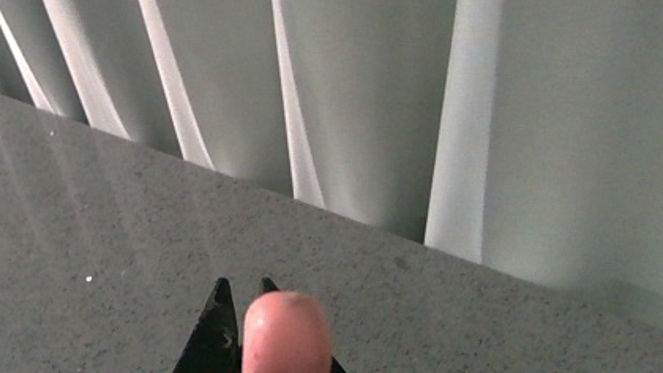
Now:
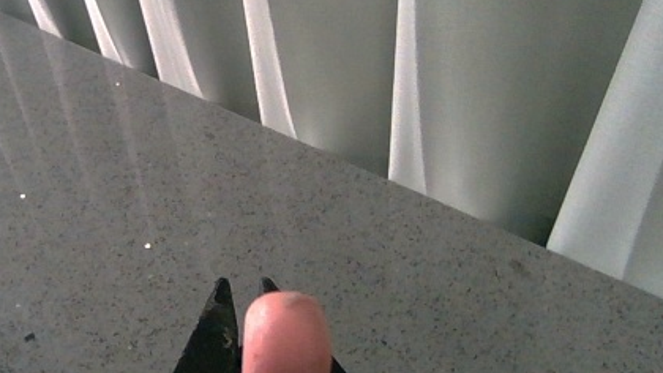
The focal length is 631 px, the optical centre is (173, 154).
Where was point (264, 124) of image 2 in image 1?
[185, 159]
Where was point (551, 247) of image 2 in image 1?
[427, 243]
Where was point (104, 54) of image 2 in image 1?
[38, 106]
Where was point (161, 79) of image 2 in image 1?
[92, 126]
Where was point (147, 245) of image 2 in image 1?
[88, 278]
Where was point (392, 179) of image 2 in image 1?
[297, 198]
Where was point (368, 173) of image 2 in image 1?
[277, 194]
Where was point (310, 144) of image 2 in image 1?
[226, 174]
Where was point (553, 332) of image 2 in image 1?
[428, 313]
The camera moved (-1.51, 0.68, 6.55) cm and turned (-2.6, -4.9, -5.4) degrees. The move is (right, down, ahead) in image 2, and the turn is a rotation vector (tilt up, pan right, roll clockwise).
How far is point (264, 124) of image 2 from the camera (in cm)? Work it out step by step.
Match in image 1: (185, 159)
Lens distortion: small
Without the rotation = (185, 159) rotated by (2.6, 4.9, 5.4) degrees = (240, 134)
Parallax in x = 240 - 264 = -24 px
Pixels from centre = 240 - 173 = 67 px
Depth = (focal length * move right - pixels from centre * move ahead) / parallax = (631 * (-1.51) - 67 * 6.55) / (-24) = (-952.81 - 438.85) / (-24) = -1391.66 / (-24) = 58.0 cm
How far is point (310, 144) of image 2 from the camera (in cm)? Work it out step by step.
Match in image 1: (226, 174)
Lens distortion: small
Without the rotation = (226, 174) rotated by (2.6, 4.9, 5.4) degrees = (280, 153)
Parallax in x = 280 - 310 = -30 px
Pixels from centre = 280 - 173 = 107 px
Depth = (focal length * move right - pixels from centre * move ahead) / parallax = (631 * (-1.51) - 107 * 6.55) / (-30) = (-952.81 - 700.85) / (-30) = -1653.66 / (-30) = 55.1 cm
